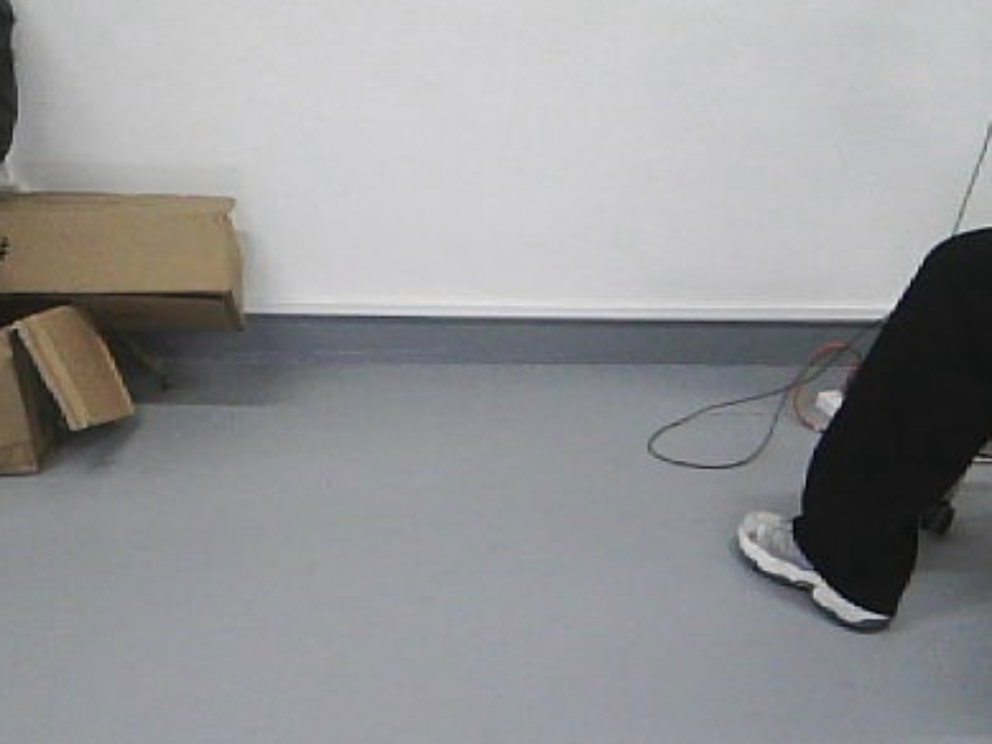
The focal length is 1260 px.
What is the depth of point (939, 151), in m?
2.531
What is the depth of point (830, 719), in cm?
167.2
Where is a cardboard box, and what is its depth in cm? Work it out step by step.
Pixel: (149, 263)
Edge pixels: (99, 194), (99, 322)
Apparent size = 322 - 194 = 128 px
Real size ≈ 24.7 cm
Depth = focal length · real size / apparent size = 1260 · 24.7 / 128 = 243.1 cm
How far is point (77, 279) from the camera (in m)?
2.319
